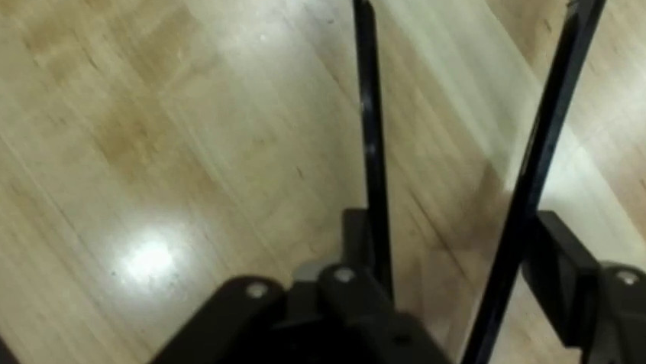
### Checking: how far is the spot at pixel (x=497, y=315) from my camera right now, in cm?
17 centimeters from the camera.

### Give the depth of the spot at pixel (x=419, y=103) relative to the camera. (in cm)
18 centimeters.

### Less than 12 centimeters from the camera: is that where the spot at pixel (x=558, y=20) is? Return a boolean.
false

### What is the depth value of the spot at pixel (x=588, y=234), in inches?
Approximately 7 inches.

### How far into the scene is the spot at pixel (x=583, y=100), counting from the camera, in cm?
Close to 17 centimeters.

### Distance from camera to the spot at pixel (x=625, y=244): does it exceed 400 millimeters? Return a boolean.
false

